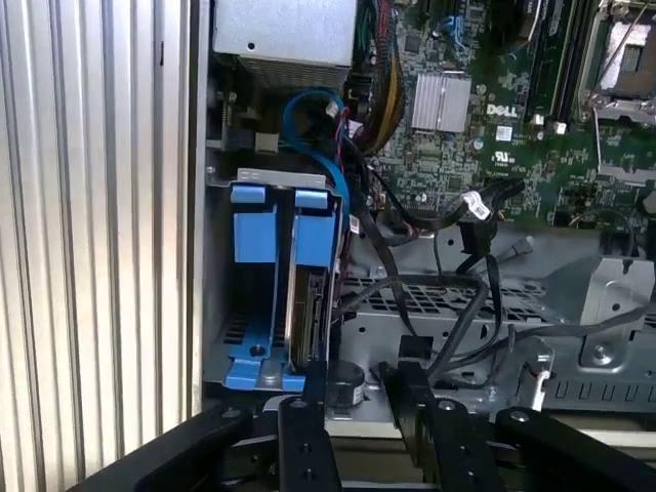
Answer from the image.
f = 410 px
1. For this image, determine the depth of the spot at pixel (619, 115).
33.0 centimeters
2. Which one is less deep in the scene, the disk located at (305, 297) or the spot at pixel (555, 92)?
The disk located at (305, 297)
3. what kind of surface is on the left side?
ribbed, silvery metal
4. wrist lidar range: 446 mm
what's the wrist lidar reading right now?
446 mm
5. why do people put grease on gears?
it cuts down friction and wear so they run smoothly.
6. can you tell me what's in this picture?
a robot gripper is reaching over the inside of a dell computer, with a green circuit board, blue drive holders and lots of cables, next to a ribbed metal surface.
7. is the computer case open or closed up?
it's open, with the parts inside showing.
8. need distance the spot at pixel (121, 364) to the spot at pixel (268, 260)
27.1 centimeters
